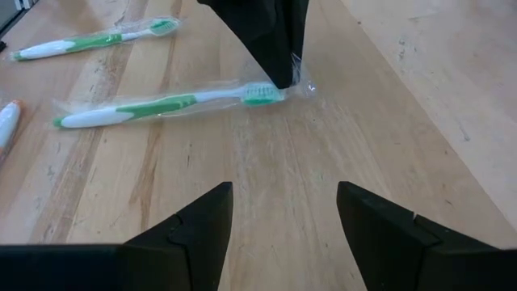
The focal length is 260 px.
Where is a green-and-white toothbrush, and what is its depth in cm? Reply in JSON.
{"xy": [261, 93], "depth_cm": 19.2}
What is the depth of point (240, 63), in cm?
23.6
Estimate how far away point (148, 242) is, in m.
0.059
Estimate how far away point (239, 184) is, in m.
0.158
